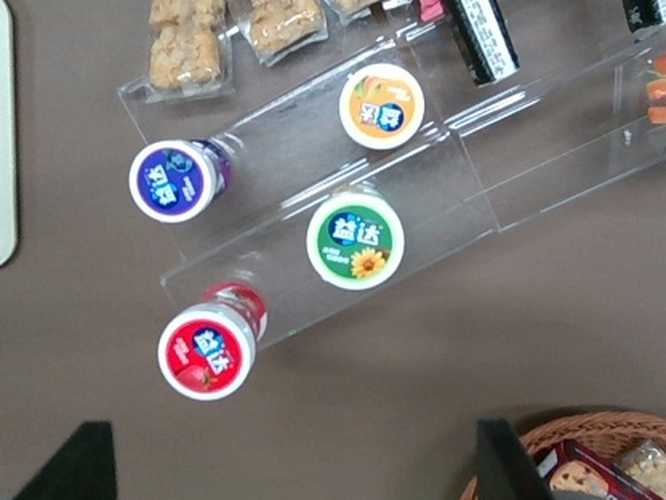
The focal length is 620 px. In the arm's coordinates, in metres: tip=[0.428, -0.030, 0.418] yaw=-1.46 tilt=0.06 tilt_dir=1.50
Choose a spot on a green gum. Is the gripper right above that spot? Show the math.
Green gum: at (357, 239)
Going straight down, the gripper lands at: (345, 267)
Gap right in the image ≈ 0.007 m
Gap up in the image ≈ 0.016 m
Image right, in the arm's axes = (cos(yaw), sin(yaw)) = (cos(-1.46), sin(-1.46)) = (0.111, -0.994)
Image up, in the arm's axes = (-sin(yaw), cos(yaw)) = (0.994, 0.111)
Move = gap right × image right + gap up × image up = 0.007 × (0.111, -0.994) + 0.016 × (0.994, 0.111) = (0.017, -0.005) m
Goal = tip + move = (0.428, -0.030) + (0.017, -0.005) = (0.445, -0.035) m
Length of the move = √(0.017² + (-0.005)²) = 0.018 m
Lined up (within 0.02 m)? 0.018 < 0.02, so yes
